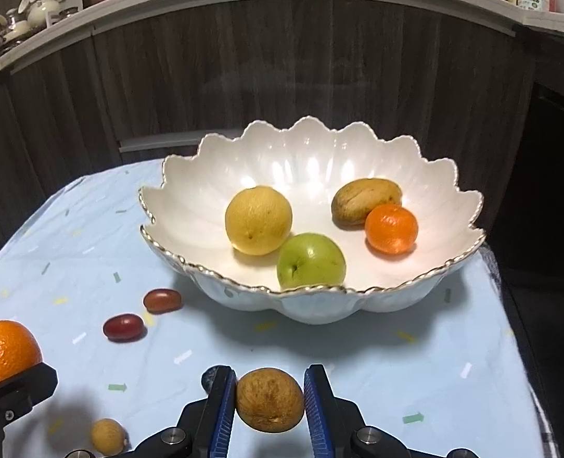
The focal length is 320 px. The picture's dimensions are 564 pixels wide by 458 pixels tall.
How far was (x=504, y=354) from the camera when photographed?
0.582 ft

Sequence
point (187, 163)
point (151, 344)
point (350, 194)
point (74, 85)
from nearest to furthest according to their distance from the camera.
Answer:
point (151, 344)
point (350, 194)
point (187, 163)
point (74, 85)

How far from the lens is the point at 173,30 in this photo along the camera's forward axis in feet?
1.919

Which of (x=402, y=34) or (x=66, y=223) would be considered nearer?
(x=66, y=223)

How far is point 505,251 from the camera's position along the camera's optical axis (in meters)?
0.643

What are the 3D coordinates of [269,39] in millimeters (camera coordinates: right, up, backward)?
(-22, 402, -589)

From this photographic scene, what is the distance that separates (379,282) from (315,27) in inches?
22.02

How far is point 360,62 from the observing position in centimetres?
59.2

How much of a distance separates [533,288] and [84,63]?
3.791 ft

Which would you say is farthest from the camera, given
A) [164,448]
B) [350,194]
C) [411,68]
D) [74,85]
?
[74,85]

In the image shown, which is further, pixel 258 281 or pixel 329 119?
pixel 329 119

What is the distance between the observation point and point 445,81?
0.577 meters

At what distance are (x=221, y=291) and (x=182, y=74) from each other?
64.3 cm

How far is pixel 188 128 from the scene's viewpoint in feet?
2.404

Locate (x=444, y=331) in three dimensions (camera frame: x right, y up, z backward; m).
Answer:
(0.119, -0.069, -0.203)

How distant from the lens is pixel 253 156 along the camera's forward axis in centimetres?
36.6

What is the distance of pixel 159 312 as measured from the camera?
9.14 inches

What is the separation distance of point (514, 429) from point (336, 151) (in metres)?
0.328

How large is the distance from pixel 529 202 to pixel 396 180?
0.468m

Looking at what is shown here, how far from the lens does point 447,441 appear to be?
0.138 metres

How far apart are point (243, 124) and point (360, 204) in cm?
50.6

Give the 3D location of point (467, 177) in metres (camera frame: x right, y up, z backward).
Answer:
(0.453, 0.146, -0.694)

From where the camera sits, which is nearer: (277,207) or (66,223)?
(277,207)
